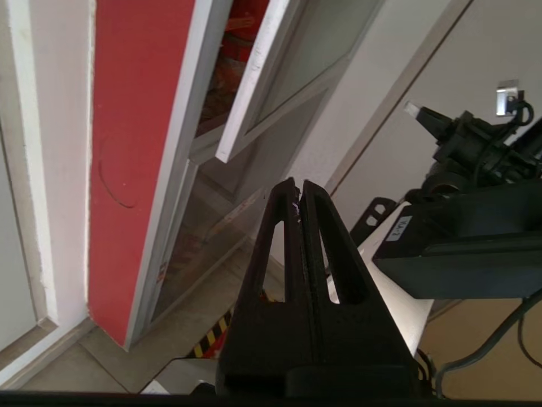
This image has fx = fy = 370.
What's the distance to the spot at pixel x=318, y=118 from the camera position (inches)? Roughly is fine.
46
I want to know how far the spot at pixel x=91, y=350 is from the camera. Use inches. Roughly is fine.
48
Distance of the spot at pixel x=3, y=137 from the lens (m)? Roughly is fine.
0.49
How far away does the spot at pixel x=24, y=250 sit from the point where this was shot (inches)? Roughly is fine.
26
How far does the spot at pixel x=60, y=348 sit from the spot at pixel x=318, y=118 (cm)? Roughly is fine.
111
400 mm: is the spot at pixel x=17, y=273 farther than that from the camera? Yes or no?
Yes
